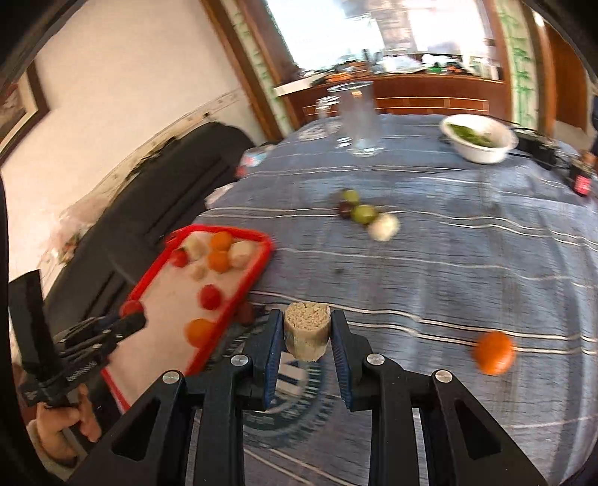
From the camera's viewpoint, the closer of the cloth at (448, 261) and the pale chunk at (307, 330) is the pale chunk.
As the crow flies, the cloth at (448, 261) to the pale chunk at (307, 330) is 190 millimetres.
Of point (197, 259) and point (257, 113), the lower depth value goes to point (197, 259).
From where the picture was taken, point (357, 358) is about 80 millimetres away.
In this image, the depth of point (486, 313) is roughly 162 millimetres.
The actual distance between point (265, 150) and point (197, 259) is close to 852 millimetres.
